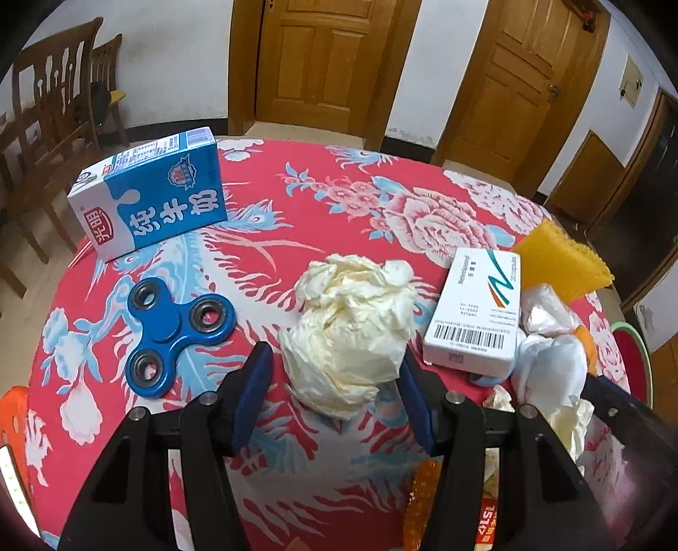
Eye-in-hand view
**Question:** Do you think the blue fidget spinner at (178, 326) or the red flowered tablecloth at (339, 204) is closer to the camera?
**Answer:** The blue fidget spinner, by the look of it.

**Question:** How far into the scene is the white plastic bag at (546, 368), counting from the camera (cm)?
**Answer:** Depth: 9.6cm.

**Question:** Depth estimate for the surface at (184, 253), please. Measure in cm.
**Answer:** Estimated at 15.4cm.

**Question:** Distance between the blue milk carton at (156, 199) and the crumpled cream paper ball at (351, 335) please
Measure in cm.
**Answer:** Straight line: 14.7cm.

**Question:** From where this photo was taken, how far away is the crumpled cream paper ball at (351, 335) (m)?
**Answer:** The crumpled cream paper ball at (351, 335) sits about 0.089m away.

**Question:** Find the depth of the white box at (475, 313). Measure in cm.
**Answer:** It's roughly 12.7cm from the lens.

